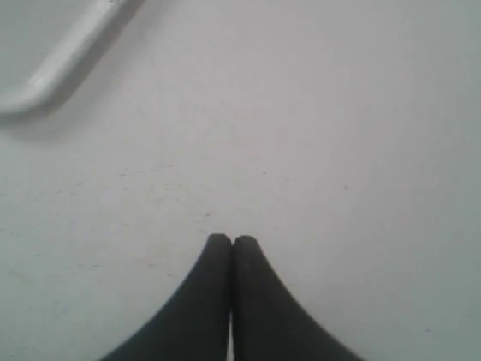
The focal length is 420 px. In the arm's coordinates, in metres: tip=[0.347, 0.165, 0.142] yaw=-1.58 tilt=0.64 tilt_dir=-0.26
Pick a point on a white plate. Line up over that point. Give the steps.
White plate: at (31, 21)
Going straight down, the gripper lands at: (183, 268)
Error right in the picture ~ -0.101 m
Error up in the picture ~ 0.148 m
Picture right, in the arm's axes = (cos(yaw), sin(yaw)) = (cos(-1.58), sin(-1.58)) = (-0.009, -1.000)
Picture up, in the arm's axes = (-sin(yaw), cos(yaw)) = (1.000, -0.009)
Move = error right * picture right + error up * picture up = -0.101 * (-0.009, -1.000) + 0.148 * (1.000, -0.009) = (0.149, 0.100) m
New position = tip + move = (0.347, 0.165) + (0.149, 0.100) = (0.496, 0.265) m
Distance to move = sqrt(0.149**2 + 0.100**2) = 0.179 m
Lined up already (within 0.02 m)? 0.179 >= 0.02, so no
